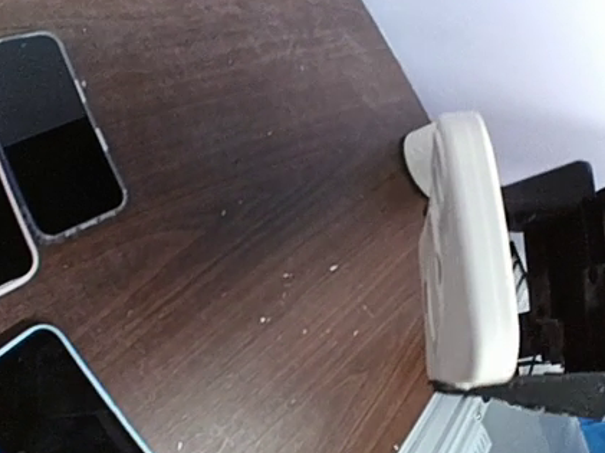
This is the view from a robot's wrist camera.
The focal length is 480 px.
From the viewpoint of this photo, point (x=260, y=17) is 51.0 cm away.
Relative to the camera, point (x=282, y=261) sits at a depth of 41.2 cm.
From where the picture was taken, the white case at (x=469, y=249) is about 11.0 cm away.
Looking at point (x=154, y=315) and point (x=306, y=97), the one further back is point (x=306, y=97).
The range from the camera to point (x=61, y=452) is 22.8 cm.
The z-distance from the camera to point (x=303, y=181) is 46.6 cm.
